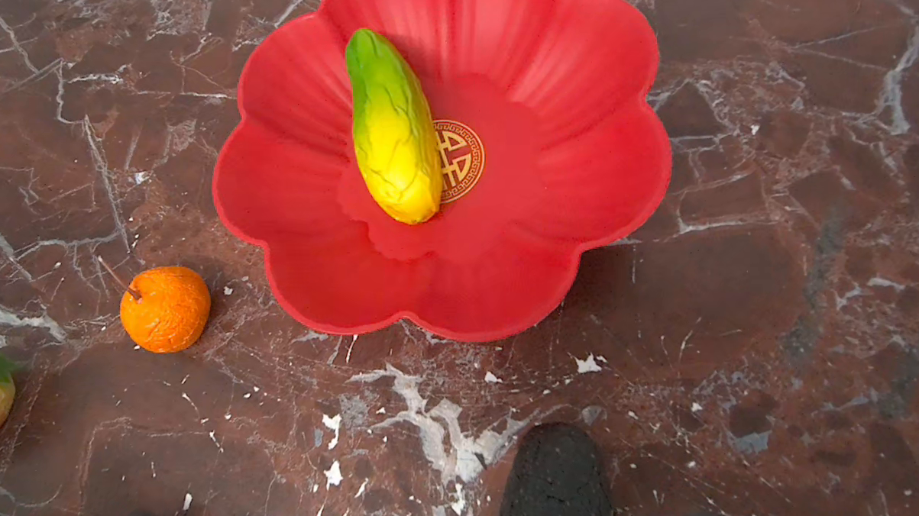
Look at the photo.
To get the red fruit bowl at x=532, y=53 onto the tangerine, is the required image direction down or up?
down
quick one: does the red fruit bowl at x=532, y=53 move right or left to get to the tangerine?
left
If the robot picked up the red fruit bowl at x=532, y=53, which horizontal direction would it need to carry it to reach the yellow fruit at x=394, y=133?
left
